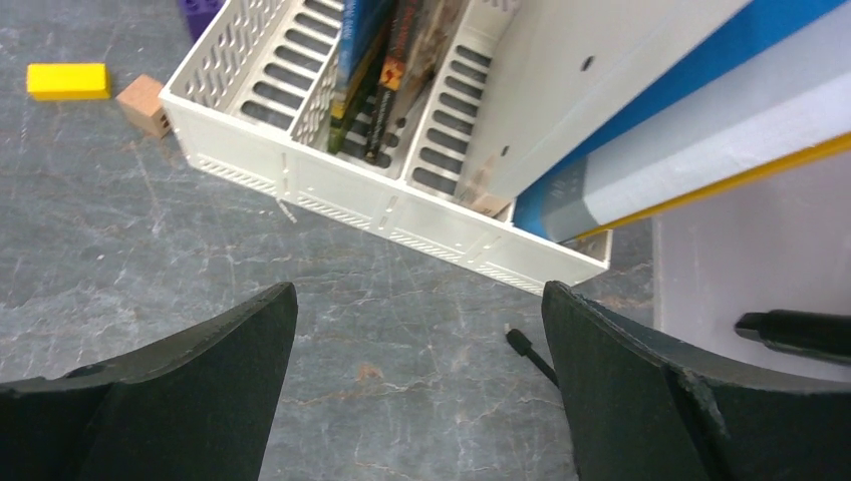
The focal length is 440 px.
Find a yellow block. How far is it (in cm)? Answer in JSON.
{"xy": [57, 80], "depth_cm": 33.3}
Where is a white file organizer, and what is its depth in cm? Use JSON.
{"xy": [252, 150], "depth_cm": 30.1}
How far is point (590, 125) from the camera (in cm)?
21.6
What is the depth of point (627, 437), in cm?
8.8
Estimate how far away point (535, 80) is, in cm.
28.4
